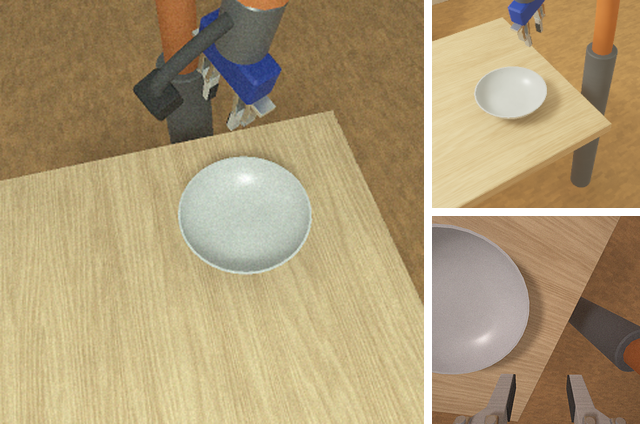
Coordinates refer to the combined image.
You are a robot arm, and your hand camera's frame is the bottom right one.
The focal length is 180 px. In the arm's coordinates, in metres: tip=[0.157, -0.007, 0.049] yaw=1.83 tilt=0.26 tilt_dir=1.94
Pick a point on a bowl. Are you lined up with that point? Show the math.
Bowl: pixel (460, 300)
Going straight down, the gripper lands at: (517, 318)
Error right in the picture ≈ -0.074 m
Error up in the picture ≈ 0.025 m
Picture right, in the arm's axes = (cos(yaw), sin(yaw)) = (cos(1.83), sin(1.83)) = (-0.256, 0.967)
Picture up, in the arm's axes = (-sin(yaw), cos(yaw)) = (-0.967, -0.256)
Move = error right × picture right + error up × picture up = -0.074 × (-0.256, 0.967) + 0.025 × (-0.967, -0.256) = (-0.005, -0.078) m
Goal = tip + move = (0.157, -0.007) + (-0.005, -0.078) = (0.152, -0.085) m
Distance to move = √((-0.005)² + (-0.078)²) = 0.078 m
Lined up (within 0.02 m)? 0.078 ≥ 0.02, so no
